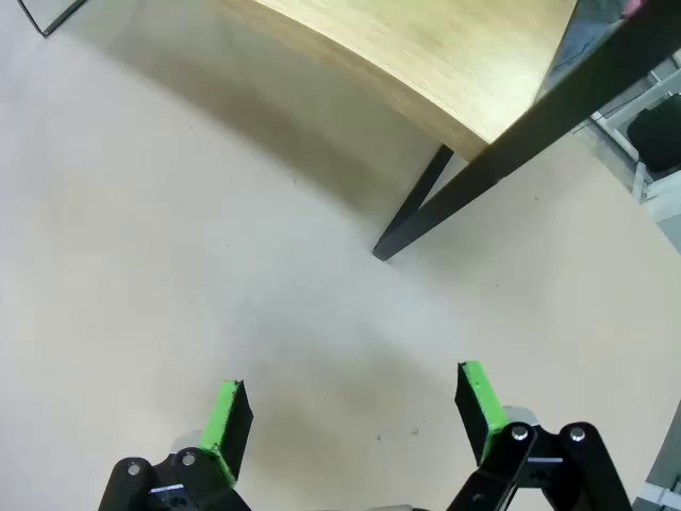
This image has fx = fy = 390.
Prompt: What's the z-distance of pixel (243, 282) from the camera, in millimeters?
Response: 246 mm

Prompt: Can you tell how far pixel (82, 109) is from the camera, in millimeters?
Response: 273 mm

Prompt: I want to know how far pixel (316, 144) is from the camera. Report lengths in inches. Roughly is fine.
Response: 10 in

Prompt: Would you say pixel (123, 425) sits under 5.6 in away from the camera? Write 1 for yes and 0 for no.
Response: 0

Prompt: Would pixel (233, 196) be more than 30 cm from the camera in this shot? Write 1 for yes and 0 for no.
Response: 0

